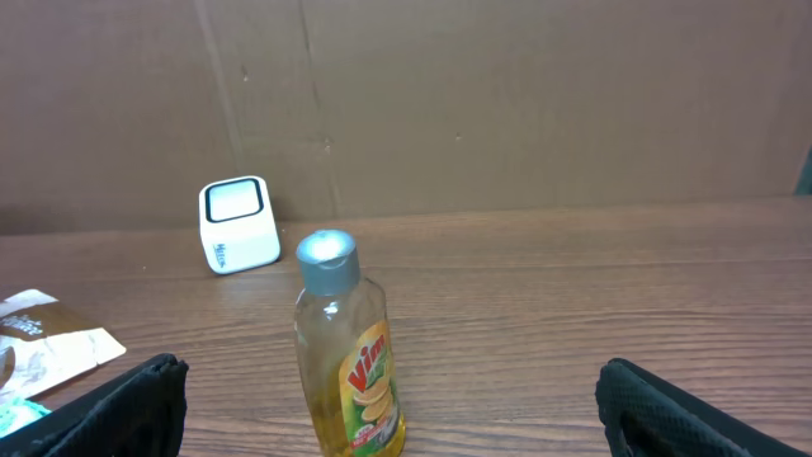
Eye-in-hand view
Figure out whether the bottle lies left or right of the hand. left
gripper pushed 200 millimeters where it points... still short of the bottle? Yes or no? No
